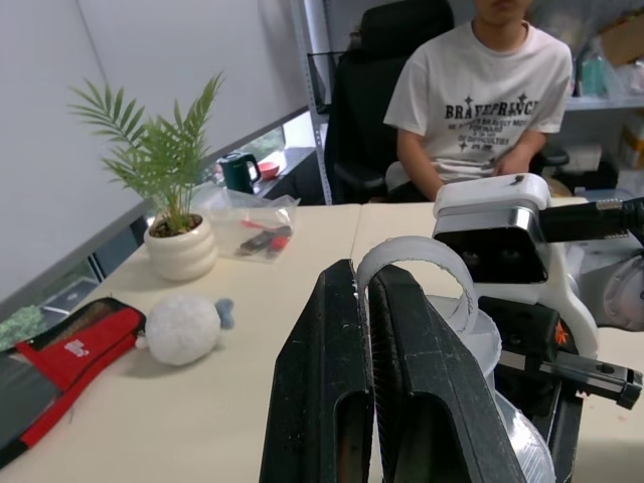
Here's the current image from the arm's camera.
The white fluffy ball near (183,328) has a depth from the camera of 40.3 cm.
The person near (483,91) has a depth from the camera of 104.9 cm.
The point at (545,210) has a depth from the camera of 15.3 cm.
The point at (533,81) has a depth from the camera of 103.5 cm.
